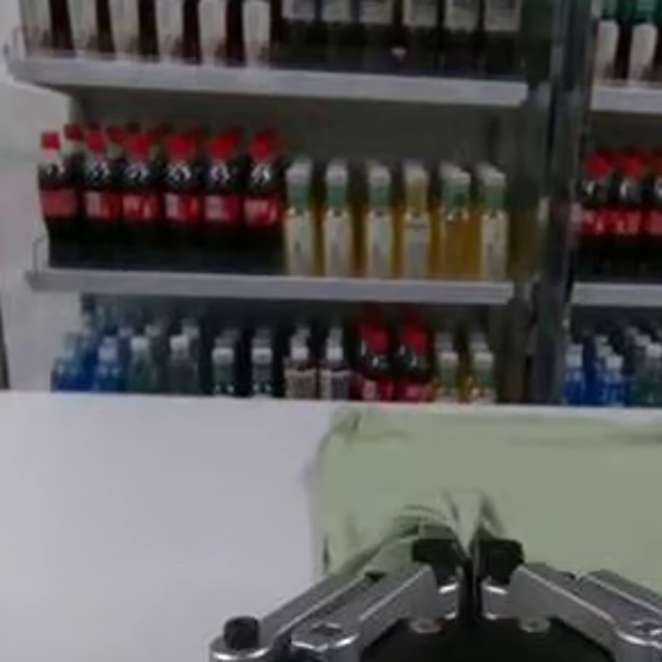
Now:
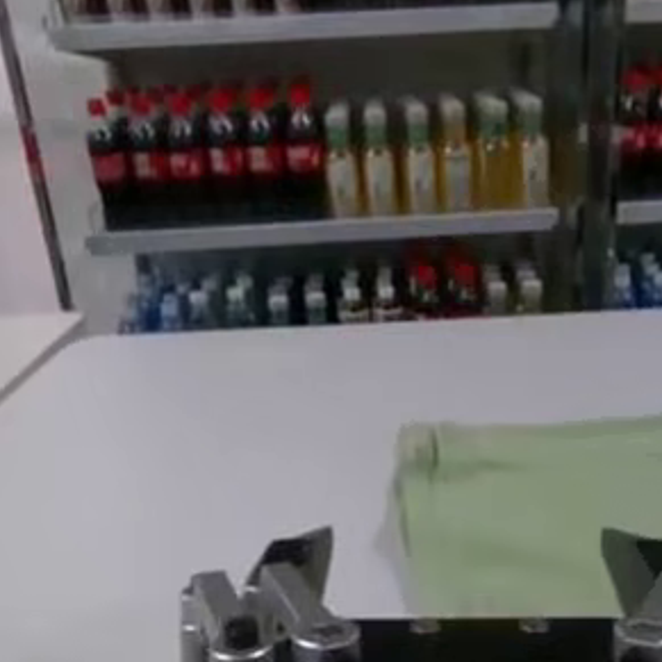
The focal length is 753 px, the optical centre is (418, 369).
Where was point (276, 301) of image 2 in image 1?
[221, 353]
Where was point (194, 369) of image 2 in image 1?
[102, 439]
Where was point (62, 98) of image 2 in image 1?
[16, 128]
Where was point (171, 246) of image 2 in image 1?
[116, 288]
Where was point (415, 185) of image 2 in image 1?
[373, 248]
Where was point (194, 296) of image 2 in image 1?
[136, 342]
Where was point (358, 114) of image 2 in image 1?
[320, 173]
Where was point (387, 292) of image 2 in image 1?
[336, 353]
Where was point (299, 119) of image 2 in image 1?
[260, 172]
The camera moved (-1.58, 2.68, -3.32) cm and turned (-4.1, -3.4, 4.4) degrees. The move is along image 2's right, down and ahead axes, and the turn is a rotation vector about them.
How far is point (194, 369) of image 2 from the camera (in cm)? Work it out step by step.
Same point in image 1: (102, 439)
Lens distortion: small
With the camera's turn undone = (102, 439) rotated by (4.1, 3.4, -4.4) degrees = (159, 406)
Shift in y = 406 − 369 = 37 px
Pixels from centre = 406 − 369 = 37 px
Depth = (focal length × move down − pixels from centre × move ahead) / shift = (753 × 2.68 − 37 × (-3.32)) / 37 = (2018.04 − (-122.84)) / 37 = 2140.88 / 37 = 57.9 cm
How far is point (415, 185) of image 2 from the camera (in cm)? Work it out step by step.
Same point in image 1: (373, 248)
Lens distortion: small
With the camera's turn undone = (373, 248) rotated by (4.1, 3.4, -4.4) degrees = (406, 195)
Shift in y = 195 − 185 = 10 px
Pixels from centre = 195 − 369 = -174 px
Depth = (focal length × move down − pixels from centre × move ahead) / shift = (753 × 2.68 − (-174) × (-3.32)) / 10 = (2018.04 − 577.68) / 10 = 1440.36 / 10 = 144.0 cm
